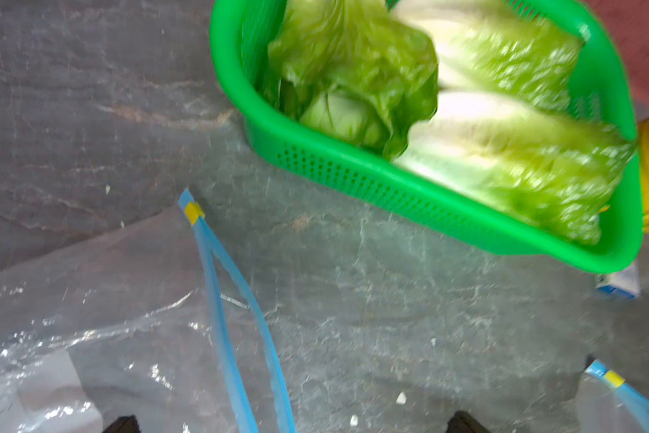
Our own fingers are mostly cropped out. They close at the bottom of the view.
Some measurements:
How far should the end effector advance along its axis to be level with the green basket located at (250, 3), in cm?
About 19.8 cm.
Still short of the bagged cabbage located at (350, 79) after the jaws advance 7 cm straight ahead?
Yep
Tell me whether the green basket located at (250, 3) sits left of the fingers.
Yep
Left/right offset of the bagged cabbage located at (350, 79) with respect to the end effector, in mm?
Something like 36 mm to the right.
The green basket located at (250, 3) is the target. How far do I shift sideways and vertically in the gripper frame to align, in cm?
Shift 2.8 cm to the left and 13.2 cm up.
